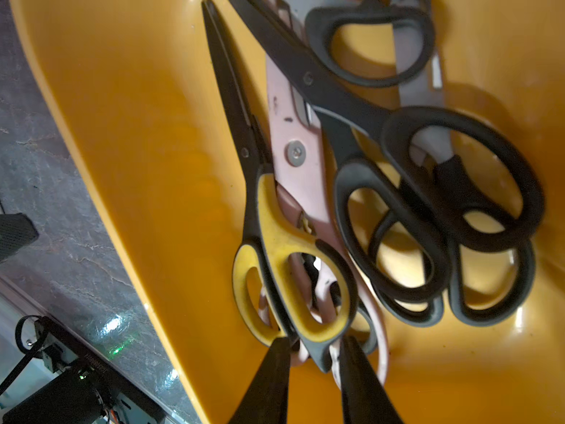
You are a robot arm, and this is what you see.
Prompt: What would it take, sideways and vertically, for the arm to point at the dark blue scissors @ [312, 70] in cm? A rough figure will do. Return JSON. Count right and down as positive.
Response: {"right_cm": 0, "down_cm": -9}

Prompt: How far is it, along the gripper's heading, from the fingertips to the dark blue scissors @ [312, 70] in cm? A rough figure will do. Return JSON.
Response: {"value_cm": 5}

